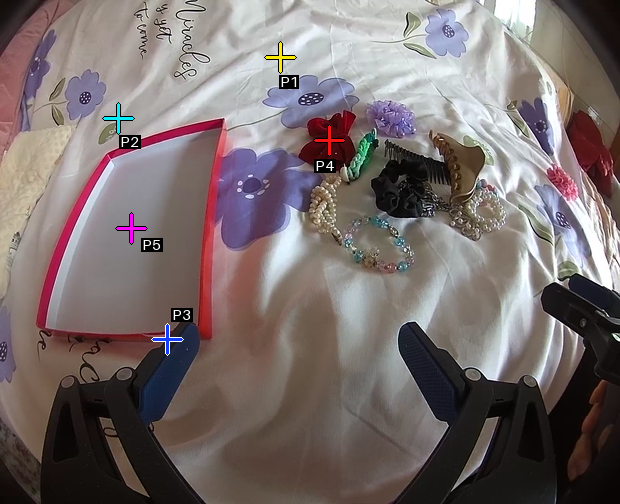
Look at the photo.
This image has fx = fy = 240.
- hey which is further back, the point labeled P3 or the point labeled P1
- The point labeled P1
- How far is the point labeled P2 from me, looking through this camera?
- ~12.8 inches
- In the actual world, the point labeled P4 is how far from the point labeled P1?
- ~10.6 inches
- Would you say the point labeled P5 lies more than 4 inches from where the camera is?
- Yep
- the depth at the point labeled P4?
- ~11.0 inches
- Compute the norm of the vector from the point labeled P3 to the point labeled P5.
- ~7.8 inches
